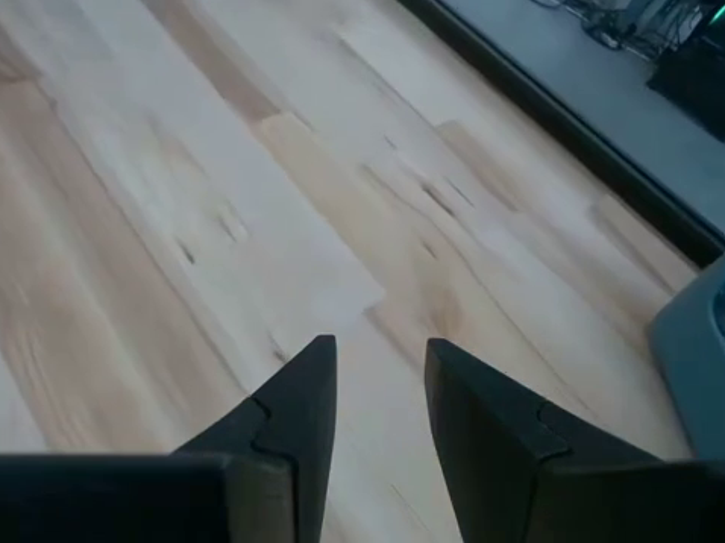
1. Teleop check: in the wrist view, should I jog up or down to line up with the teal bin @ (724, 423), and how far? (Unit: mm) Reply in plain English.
Go 104 mm down.
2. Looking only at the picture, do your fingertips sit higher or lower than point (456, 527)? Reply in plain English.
The fingertips are higher in the picture.
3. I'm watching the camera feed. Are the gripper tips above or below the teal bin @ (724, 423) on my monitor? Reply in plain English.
The gripper tips appear above the teal bin @ (724, 423) in the photo.
